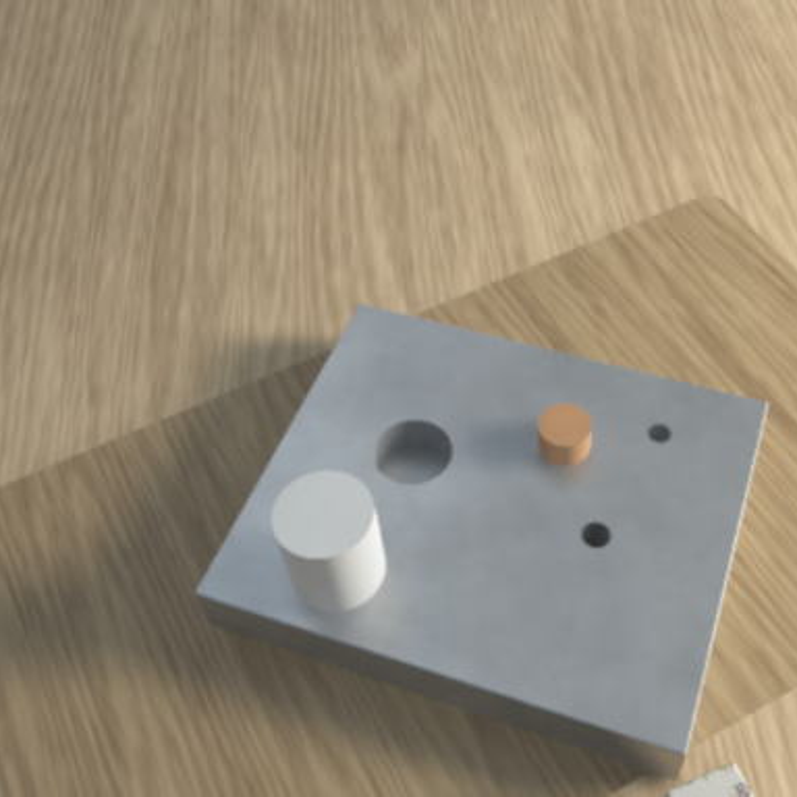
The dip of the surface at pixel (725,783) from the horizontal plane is 0 degrees.
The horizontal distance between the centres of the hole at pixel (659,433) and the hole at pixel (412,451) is 108 mm.
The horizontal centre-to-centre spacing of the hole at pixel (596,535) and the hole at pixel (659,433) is 59 mm.
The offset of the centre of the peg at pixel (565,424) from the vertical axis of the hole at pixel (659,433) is 42 mm.
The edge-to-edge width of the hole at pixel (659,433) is 10 mm.
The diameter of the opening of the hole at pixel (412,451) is 35 mm.
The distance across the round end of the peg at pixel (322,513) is 38 mm.
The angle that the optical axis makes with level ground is 51 degrees.
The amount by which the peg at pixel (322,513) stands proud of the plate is 42 mm.
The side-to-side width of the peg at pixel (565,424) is 23 mm.
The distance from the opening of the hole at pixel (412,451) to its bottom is 18 mm.
